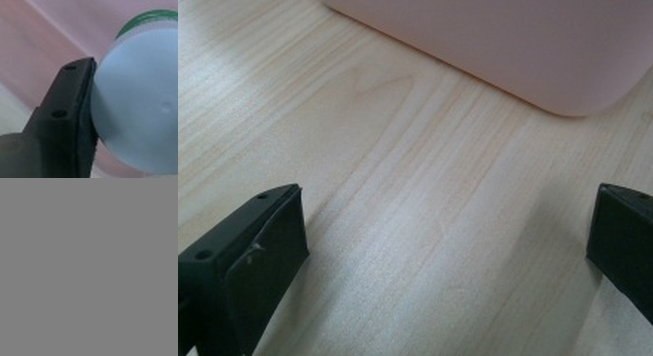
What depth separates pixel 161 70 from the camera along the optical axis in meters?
0.086

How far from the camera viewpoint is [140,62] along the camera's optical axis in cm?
8.6

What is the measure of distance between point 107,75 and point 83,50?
20.0 centimetres

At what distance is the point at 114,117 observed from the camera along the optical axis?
0.298ft

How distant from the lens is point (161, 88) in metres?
0.087

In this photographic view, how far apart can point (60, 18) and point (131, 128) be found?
0.671 ft

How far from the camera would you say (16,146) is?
0.234ft

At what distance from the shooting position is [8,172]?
64 mm

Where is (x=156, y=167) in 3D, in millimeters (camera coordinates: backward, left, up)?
(-92, -18, -20)

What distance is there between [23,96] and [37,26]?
0.115m

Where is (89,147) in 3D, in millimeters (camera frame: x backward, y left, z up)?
(-88, -1, -14)

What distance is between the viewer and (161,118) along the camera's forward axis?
0.089 m

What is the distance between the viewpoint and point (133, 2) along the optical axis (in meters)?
0.268

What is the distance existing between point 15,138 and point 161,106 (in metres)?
0.036

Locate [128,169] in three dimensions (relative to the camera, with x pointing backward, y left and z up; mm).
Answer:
(-177, -20, -40)

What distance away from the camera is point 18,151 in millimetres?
70
